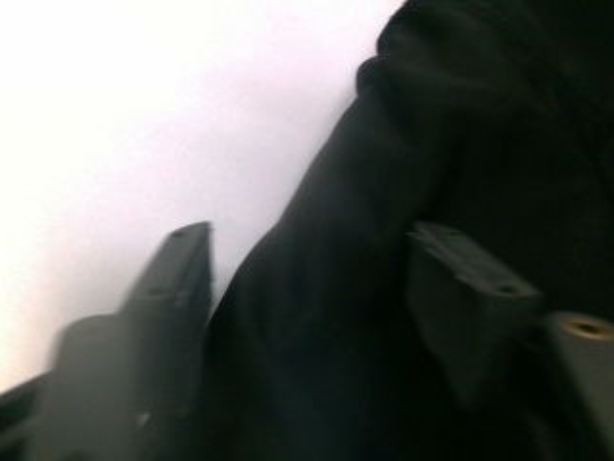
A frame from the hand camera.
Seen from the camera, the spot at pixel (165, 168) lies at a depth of 0.13 m.
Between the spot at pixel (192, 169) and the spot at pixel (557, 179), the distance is 0.11 m.
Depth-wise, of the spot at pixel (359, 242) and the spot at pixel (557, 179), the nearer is the spot at pixel (359, 242).
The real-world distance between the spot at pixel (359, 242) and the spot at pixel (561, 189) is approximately 0.07 m.
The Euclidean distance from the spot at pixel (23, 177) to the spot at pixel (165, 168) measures 0.04 m.
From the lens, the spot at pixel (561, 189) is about 0.12 m away.
